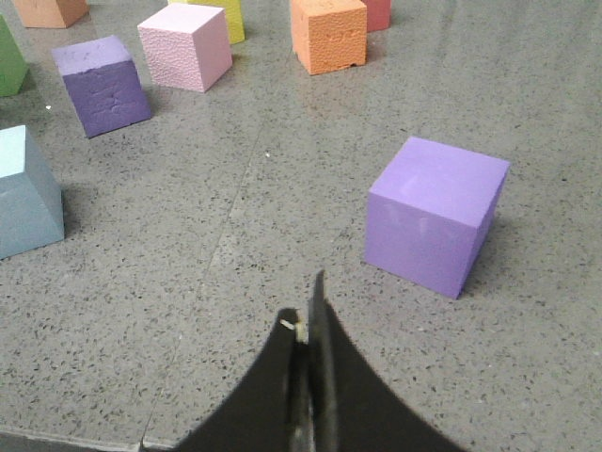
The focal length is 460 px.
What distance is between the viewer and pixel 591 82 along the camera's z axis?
1.426 feet

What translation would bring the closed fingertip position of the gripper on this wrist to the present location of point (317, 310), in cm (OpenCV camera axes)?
(0.1, -1.0, -1.1)

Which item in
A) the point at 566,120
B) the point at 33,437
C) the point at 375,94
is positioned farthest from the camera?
the point at 375,94

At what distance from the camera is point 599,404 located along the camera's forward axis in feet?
0.726

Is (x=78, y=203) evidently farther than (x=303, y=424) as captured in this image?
Yes

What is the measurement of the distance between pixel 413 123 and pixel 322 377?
350 millimetres

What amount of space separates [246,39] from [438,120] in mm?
262

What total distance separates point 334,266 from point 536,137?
21.3 cm

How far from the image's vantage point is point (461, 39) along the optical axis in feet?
1.694

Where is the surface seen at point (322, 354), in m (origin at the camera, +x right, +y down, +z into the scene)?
(0.005, 0.026, 0.088)

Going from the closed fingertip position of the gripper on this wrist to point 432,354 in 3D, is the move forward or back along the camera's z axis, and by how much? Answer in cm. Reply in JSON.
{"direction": "forward", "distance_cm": 12.8}

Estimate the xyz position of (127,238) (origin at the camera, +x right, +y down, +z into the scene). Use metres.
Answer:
(-0.117, 0.016, 0.320)

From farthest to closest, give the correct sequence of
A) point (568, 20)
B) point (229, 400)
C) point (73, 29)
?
point (73, 29) > point (568, 20) > point (229, 400)

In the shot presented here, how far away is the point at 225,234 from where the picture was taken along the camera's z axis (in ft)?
1.038

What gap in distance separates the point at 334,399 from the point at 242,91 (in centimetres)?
41.6

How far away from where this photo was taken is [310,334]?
9.8cm

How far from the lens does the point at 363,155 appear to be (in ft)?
1.224

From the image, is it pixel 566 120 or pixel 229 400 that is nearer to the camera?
pixel 229 400

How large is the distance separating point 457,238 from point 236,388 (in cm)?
18.5

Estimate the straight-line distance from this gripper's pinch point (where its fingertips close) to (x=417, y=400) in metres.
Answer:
0.137

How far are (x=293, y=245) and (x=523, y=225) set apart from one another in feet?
0.499

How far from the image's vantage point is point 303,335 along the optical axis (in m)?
0.096

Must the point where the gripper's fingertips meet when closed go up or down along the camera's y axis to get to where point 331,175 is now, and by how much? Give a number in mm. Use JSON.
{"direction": "up", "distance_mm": 62}

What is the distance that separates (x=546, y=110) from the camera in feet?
1.327

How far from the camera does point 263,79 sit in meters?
0.473

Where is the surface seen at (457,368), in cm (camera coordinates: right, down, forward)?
(8.2, 7.8, 23.9)

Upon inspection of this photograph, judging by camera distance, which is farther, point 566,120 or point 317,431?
point 566,120
